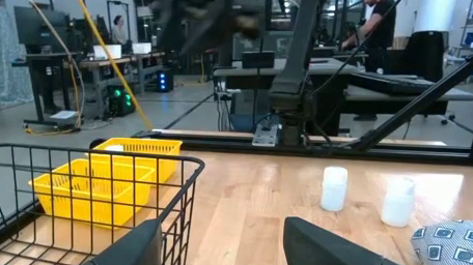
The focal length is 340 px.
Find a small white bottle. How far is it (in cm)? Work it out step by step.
Position in the image: (336, 176)
Opposite edges: (331, 211), (336, 167)
Apparent size = √((336 − 331)² + (211 − 167)²) = 44 px
Actual size ≈ 6.8 cm
Depth = focal length × actual size ÷ apparent size = 340 × 6.8 ÷ 44 = 52.5 cm
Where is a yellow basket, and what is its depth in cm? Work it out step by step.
Position in the image: (110, 197)
Opposite edges: (29, 184), (148, 198)
Apparent size = √((148 − 29)² + (198 − 184)²) = 120 px
Actual size ≈ 17.5 cm
Depth = focal length × actual size ÷ apparent size = 340 × 17.5 ÷ 120 = 49.6 cm
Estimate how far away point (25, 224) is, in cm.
48.3
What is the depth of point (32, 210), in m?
0.50
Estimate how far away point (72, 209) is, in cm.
45.7
